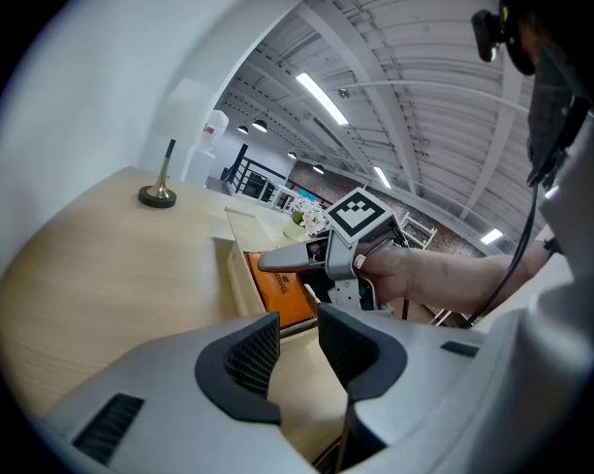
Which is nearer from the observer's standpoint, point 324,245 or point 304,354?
point 324,245

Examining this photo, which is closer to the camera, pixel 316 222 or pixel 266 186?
pixel 316 222

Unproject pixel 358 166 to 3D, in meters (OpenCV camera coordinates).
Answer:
(2.227, -2.570, 4.816)

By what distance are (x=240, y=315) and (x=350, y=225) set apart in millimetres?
235

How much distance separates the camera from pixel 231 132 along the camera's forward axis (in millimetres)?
4233

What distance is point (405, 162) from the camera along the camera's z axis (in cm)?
258.6

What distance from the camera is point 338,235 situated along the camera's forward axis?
6.49 inches

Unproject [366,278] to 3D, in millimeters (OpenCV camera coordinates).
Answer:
(84, 50, 163)

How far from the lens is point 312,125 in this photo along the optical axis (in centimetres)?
371.2

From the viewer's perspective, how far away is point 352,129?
307.3 cm

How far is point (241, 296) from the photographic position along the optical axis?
0.24 m

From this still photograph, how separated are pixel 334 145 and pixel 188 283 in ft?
17.34

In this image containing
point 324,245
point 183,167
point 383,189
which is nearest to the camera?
point 324,245

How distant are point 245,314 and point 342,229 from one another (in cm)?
20.3

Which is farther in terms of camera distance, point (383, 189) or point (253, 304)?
point (383, 189)

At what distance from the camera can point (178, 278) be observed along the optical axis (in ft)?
0.77

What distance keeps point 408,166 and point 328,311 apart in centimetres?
391.9

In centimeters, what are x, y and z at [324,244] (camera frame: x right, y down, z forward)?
(3.5, 0.9, 18.4)

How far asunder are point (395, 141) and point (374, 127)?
69.6cm

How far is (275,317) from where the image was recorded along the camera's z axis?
98mm

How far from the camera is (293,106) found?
125.61 inches

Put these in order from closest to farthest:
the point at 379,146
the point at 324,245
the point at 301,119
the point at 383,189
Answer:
the point at 324,245
the point at 379,146
the point at 301,119
the point at 383,189

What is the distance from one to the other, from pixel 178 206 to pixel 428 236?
16.927 ft
